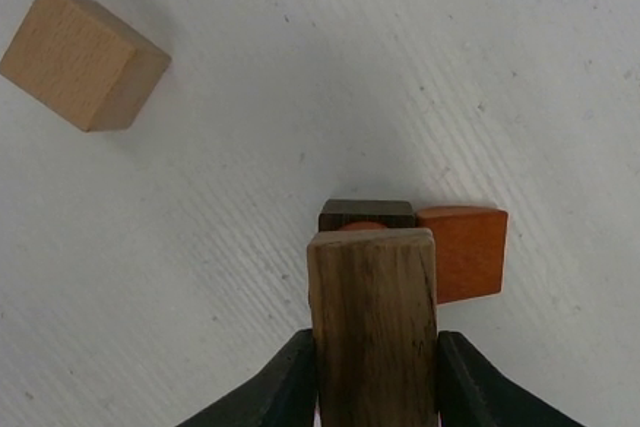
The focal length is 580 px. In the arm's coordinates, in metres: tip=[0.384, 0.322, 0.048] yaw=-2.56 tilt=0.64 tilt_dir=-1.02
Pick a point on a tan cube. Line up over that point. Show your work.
Tan cube: at (75, 56)
Spot straight below the gripper: (381, 328)
Error right in the image: about -0.086 m
Error up in the image: about 0.071 m
Image right, in the arm's axes = (cos(yaw), sin(yaw)) = (cos(-2.56), sin(-2.56)) = (-0.836, -0.549)
Image up, in the arm's axes = (-sin(yaw), cos(yaw)) = (0.549, -0.836)
Move = error right * image right + error up * image up = -0.086 * (-0.836, -0.549) + 0.071 * (0.549, -0.836) = (0.111, -0.012) m
Goal = tip + move = (0.384, 0.322) + (0.111, -0.012) = (0.495, 0.310) m
Length of the move = sqrt(0.111^2 + (-0.012)^2) = 0.112 m
Lined up before the move (within 0.02 m)? 0.112 >= 0.02, so no
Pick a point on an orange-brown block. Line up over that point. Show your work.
Orange-brown block: at (468, 231)
Spot straight below the gripper: (381, 328)
Error right in the image: about 0.029 m
Error up in the image: about 0.017 m
Image right, in the arm's axes = (cos(yaw), sin(yaw)) = (cos(-2.56), sin(-2.56)) = (-0.836, -0.549)
Image up, in the arm's axes = (-sin(yaw), cos(yaw)) = (0.549, -0.836)
Move = error right * image right + error up * image up = 0.029 * (-0.836, -0.549) + 0.017 * (0.549, -0.836) = (-0.015, -0.030) m
Goal = tip + move = (0.384, 0.322) + (-0.015, -0.030) = (0.369, 0.292) m
Length of the move = sqrt((-0.015)^2 + (-0.030)^2) = 0.034 m
Lined up before the move (within 0.02 m)? 0.034 >= 0.02, so no
